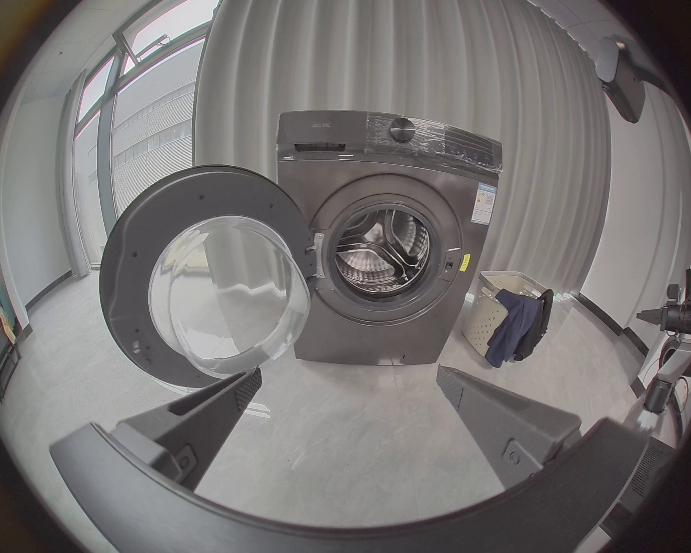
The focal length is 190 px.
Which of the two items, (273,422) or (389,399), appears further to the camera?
(389,399)

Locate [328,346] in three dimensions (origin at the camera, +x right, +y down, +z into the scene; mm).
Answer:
(-63, 263, 674)

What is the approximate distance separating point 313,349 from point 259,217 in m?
0.537

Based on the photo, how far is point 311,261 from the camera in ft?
1.532

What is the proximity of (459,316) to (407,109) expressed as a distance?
119.4 centimetres

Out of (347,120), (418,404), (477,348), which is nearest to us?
(347,120)

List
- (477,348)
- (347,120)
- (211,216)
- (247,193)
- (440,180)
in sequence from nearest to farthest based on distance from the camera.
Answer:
(211,216) < (247,193) < (347,120) < (440,180) < (477,348)

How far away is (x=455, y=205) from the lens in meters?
0.430

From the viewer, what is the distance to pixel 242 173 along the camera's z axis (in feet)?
0.878

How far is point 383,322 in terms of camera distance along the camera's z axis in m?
0.610

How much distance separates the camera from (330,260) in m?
0.524

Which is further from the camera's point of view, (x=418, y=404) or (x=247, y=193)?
(x=418, y=404)

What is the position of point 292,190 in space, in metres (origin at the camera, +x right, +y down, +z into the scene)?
(-0.132, -0.214, 0.436)

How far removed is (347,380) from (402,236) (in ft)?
1.979

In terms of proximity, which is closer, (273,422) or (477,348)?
(273,422)

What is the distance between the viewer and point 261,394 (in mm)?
580

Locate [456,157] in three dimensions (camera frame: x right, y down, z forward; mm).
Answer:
(270, -290, 366)

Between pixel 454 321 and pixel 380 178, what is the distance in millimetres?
533

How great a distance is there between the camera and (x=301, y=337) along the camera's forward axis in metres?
0.661

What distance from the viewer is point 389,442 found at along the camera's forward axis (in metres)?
0.455

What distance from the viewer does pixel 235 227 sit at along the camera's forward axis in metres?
0.286

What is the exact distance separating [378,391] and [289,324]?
1.582 ft

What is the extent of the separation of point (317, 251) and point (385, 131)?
0.349 metres
